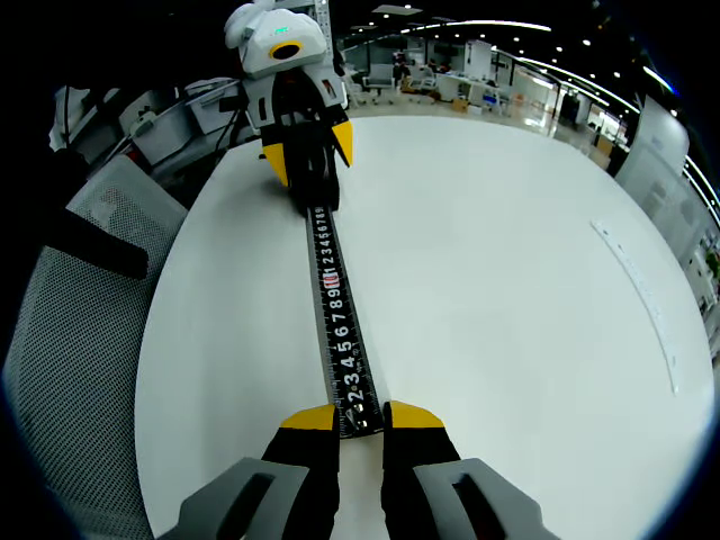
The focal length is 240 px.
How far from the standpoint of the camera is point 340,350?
0.451 ft

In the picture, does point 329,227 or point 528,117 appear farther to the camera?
point 528,117

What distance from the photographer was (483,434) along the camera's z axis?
0.110m

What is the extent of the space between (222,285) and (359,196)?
0.165m

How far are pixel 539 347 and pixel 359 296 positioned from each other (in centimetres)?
14.3

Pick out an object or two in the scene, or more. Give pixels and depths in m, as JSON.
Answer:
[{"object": "blade", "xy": [339, 305], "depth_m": 0.158}]

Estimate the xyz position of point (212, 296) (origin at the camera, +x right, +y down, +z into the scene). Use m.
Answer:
(-0.133, 0.007, 0.178)

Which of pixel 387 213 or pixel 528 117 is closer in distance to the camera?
pixel 387 213

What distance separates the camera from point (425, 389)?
0.131 meters

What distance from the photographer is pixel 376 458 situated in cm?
10.8

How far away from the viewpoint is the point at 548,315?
151 millimetres

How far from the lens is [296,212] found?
0.773 feet

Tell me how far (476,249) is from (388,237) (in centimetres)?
7.9

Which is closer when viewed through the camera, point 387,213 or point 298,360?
point 298,360

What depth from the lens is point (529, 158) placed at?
33.2 cm

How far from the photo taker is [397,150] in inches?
12.39

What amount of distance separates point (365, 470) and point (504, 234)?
0.231 m

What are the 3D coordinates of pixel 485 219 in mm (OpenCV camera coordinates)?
(125, -70, 216)
